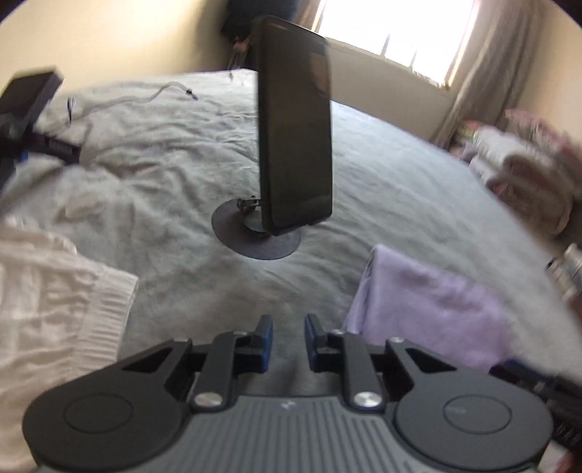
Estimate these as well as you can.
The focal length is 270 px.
(1) Of the two, the point at (338, 125) and the point at (96, 225), which is closest to the camera? Tell me briefly.
Solution: The point at (96, 225).
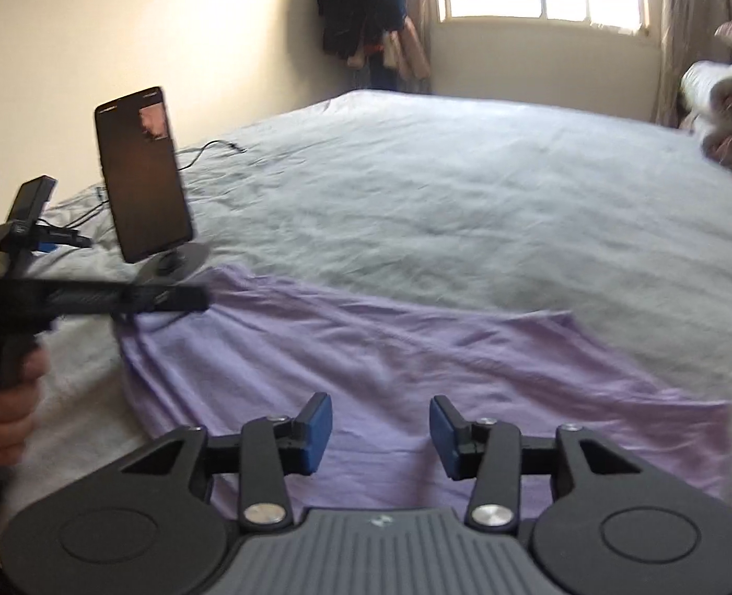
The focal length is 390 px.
(2) Of the two, the point at (420, 215) and the point at (232, 456), which is closest to the camera? Tell me briefly.
Solution: The point at (232, 456).
